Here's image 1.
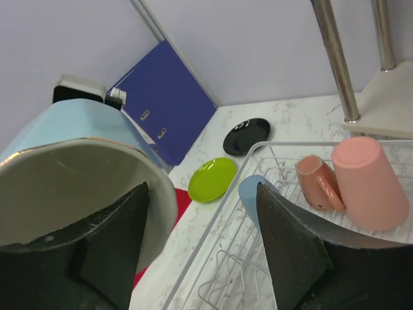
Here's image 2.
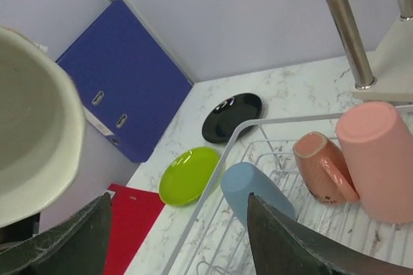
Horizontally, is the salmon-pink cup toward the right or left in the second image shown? Right
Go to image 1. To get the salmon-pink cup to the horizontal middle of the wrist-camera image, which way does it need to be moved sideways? Left
